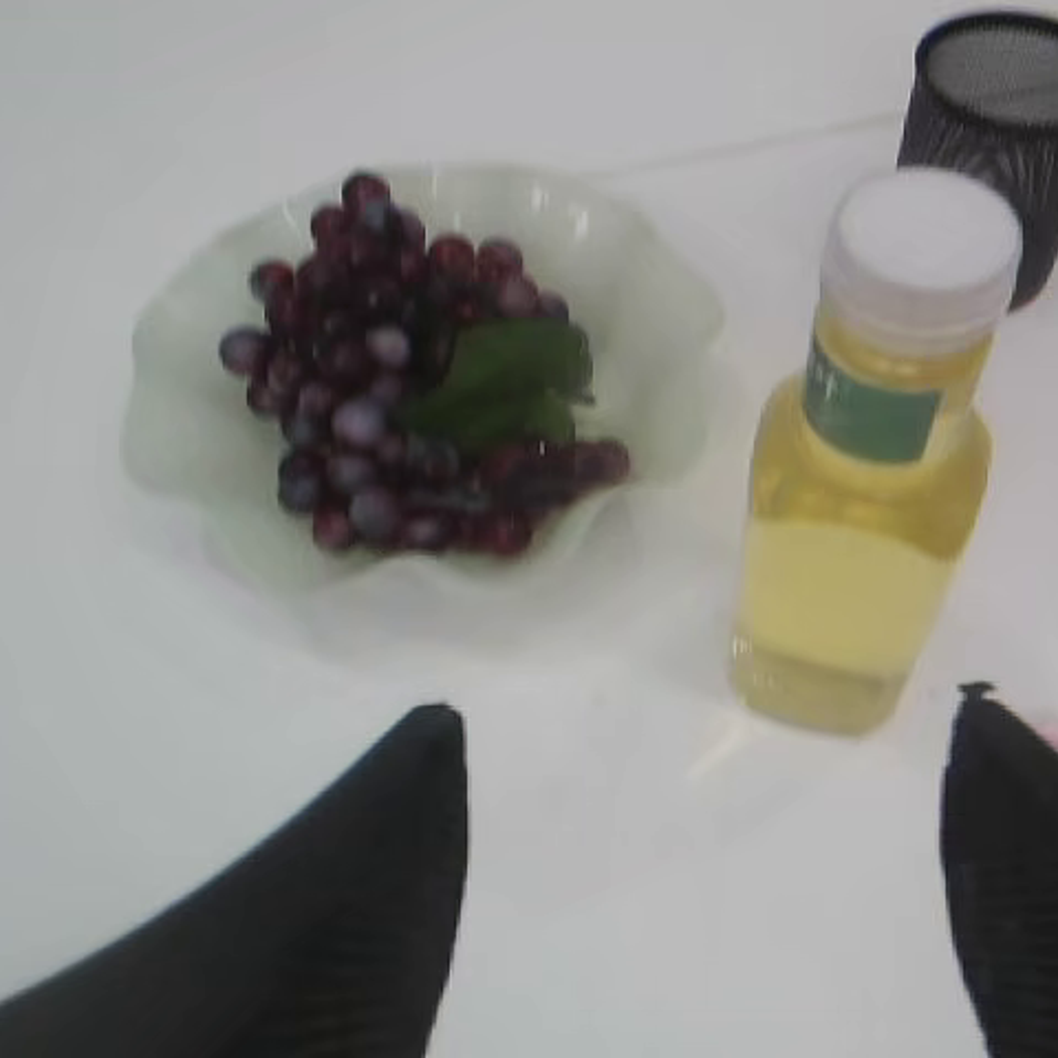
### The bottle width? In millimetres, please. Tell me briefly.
The bottle: about 57 mm.

